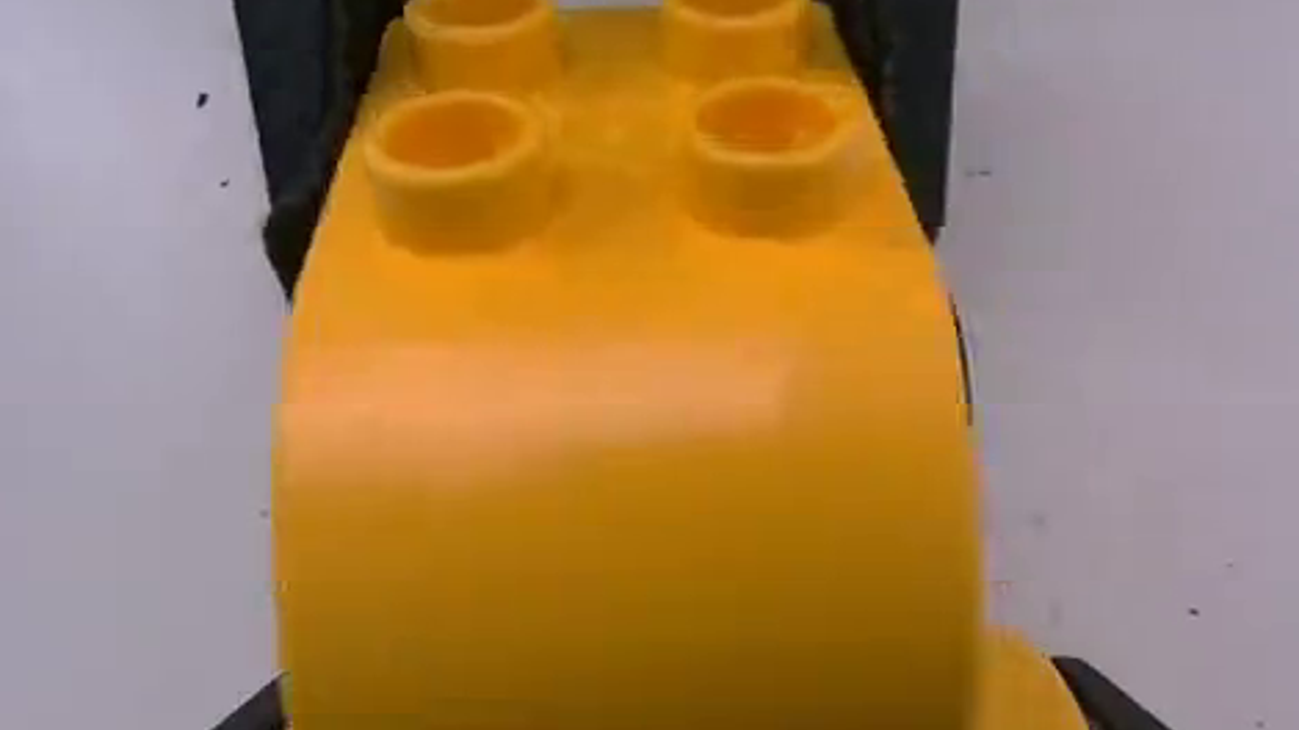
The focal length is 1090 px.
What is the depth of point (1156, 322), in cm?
14.2
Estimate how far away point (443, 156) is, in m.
0.064
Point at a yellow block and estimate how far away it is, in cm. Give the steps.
Position in the image: (626, 493)
Opposite edges: (284, 402), (958, 371)
Size in pixels = sqrt((958 - 284)^2 + (402 - 371)^2) = 675 px
True size ≈ 3.3 cm
Distance from the camera = focal length * true size / size in pixels = 1090 * 3.3 / 675 = 5.3 cm
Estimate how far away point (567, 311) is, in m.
0.056
